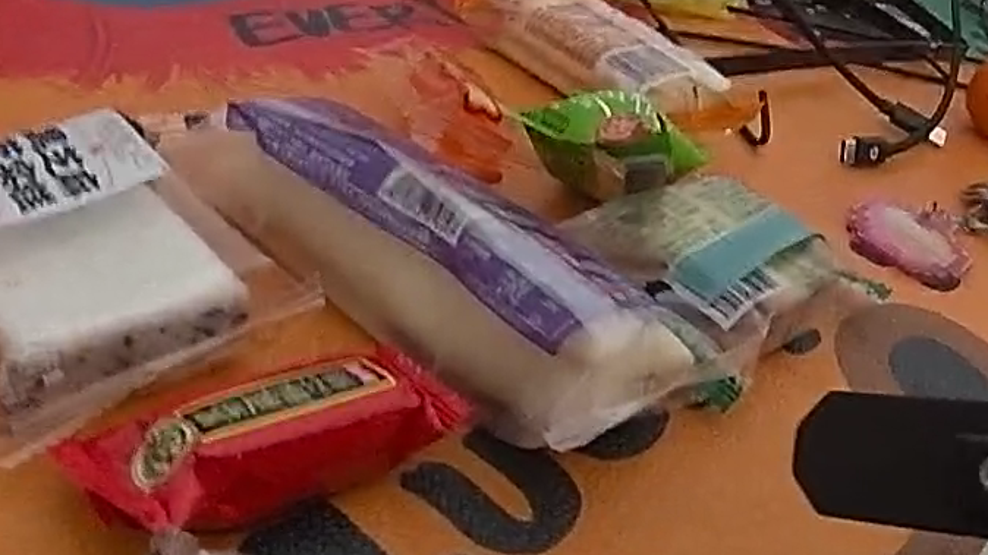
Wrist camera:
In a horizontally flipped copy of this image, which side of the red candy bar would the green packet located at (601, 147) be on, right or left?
Left.

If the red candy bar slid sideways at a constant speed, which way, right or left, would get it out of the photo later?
Right.

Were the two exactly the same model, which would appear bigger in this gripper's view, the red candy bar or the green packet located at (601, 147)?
The red candy bar.

